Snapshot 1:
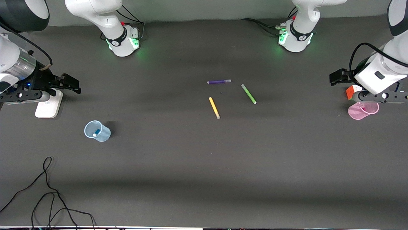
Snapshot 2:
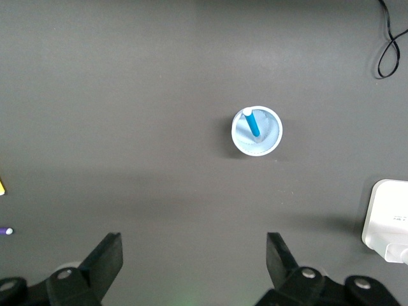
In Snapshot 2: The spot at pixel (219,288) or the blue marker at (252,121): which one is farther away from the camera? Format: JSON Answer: {"result": "spot at pixel (219,288)"}
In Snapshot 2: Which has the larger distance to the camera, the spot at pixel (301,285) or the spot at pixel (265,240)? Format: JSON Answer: {"result": "spot at pixel (265,240)"}
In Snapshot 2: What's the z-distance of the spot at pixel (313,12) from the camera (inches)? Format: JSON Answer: {"result_in": 19.0}
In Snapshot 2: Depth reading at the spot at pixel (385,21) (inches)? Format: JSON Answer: {"result_in": 18.9}
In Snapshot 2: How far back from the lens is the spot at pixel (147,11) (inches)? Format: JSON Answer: {"result_in": 19.5}
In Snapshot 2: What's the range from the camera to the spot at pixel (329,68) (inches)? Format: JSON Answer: {"result_in": 19.7}
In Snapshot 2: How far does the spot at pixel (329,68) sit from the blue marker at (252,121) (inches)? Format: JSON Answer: {"result_in": 8.4}
